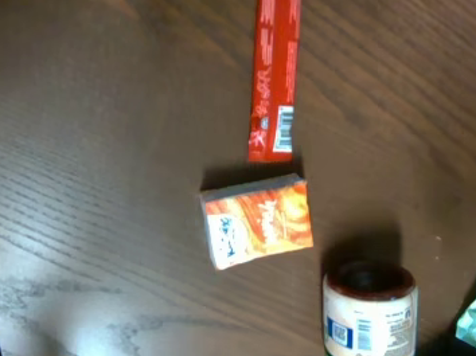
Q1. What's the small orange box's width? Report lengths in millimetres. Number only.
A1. 72

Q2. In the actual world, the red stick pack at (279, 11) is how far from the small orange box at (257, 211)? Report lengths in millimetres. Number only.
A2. 134

